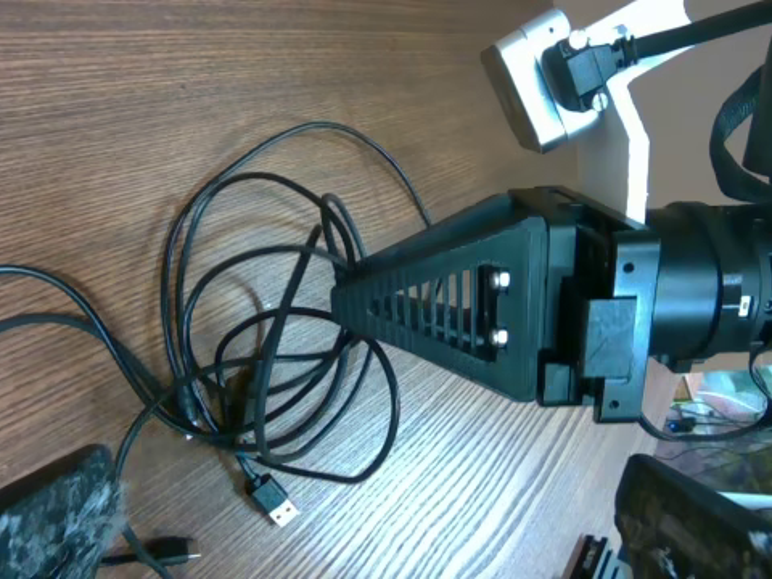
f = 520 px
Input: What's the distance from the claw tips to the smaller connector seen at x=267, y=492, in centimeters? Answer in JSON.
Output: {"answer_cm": 18.8}
